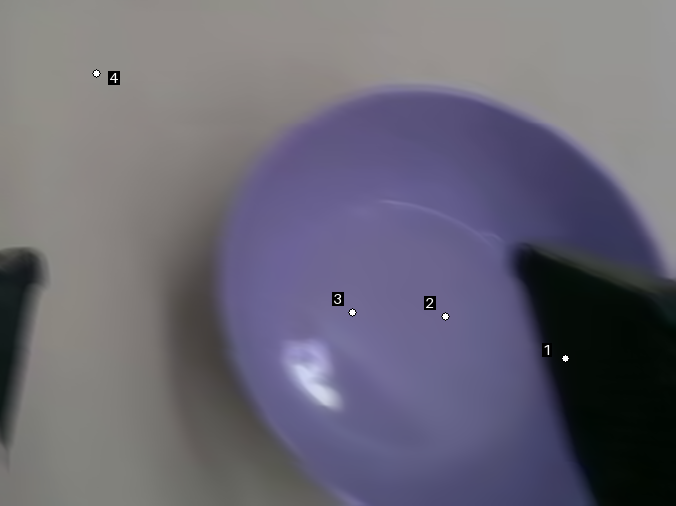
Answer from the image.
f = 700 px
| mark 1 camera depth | 9.4 cm |
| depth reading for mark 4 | 26.7 cm |
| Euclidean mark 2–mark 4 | 16.4 cm |
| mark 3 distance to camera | 24.1 cm |
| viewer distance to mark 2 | 24.9 cm |
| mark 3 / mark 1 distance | 14.9 cm |
